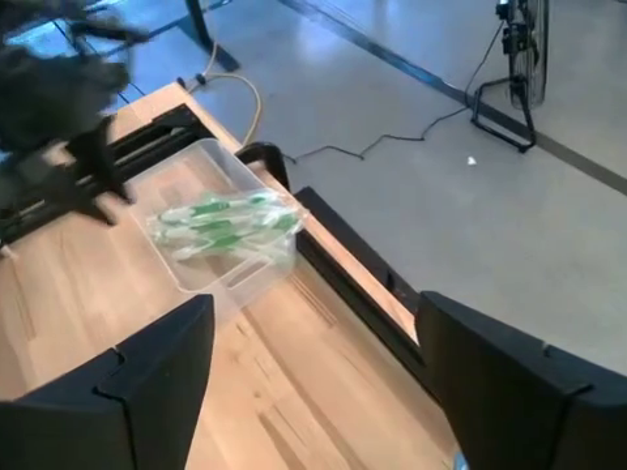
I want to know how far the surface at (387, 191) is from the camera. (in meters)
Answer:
Approximately 1.673 meters.
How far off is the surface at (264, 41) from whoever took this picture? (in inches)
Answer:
I'd say 98.1 inches.
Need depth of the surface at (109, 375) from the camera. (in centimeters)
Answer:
6.1 centimeters, roughly.
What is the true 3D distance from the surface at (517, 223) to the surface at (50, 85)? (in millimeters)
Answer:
Straight line: 1535 millimeters.
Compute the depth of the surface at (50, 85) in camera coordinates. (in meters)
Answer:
It's roughly 0.268 meters from the lens.
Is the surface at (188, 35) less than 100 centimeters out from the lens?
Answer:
no
